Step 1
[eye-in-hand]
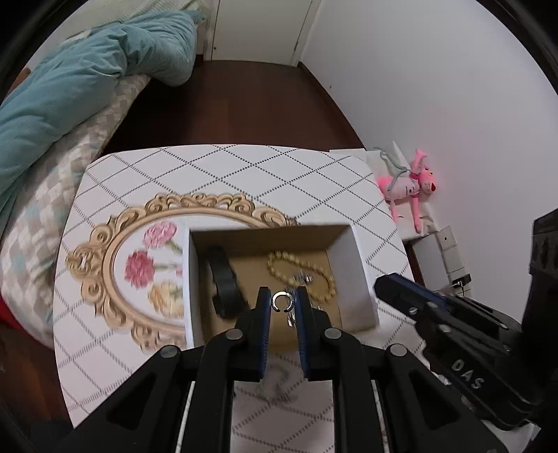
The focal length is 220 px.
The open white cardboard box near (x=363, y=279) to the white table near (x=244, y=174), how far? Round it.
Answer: 23 cm
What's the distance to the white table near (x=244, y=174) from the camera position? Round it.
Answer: 32 cm
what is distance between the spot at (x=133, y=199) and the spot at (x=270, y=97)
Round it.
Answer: 135 cm
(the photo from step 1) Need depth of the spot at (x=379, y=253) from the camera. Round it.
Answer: 32 cm
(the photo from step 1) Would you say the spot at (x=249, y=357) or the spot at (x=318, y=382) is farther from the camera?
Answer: the spot at (x=318, y=382)
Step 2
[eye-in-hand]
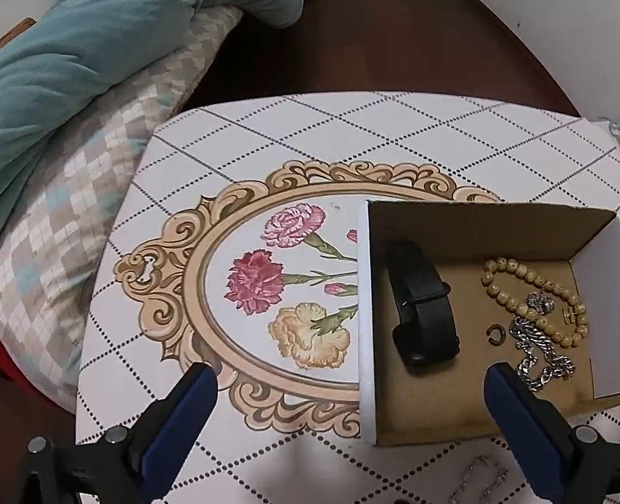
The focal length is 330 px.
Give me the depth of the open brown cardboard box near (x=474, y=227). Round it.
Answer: 18 cm
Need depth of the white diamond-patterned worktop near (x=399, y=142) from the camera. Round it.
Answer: 28 cm
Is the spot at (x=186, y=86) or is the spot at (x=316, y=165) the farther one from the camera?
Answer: the spot at (x=186, y=86)
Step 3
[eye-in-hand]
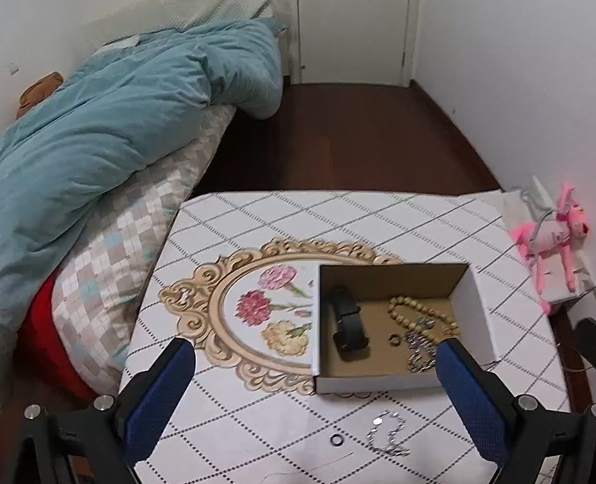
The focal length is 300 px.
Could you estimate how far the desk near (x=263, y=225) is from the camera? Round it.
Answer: 44 cm
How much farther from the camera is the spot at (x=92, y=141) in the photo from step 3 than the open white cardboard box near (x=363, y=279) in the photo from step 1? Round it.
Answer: 15 cm
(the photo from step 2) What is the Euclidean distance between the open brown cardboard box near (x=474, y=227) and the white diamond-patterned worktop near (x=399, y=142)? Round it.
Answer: 13 cm
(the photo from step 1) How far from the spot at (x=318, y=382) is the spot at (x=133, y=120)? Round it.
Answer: 142 cm
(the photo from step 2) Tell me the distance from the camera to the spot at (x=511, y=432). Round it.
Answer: 7 cm
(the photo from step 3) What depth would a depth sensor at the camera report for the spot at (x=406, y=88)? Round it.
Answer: 201 cm
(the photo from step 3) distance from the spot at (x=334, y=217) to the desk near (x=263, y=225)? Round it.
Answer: 11 cm
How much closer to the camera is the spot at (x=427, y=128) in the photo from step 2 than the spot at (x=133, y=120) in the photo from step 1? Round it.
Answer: 61 cm
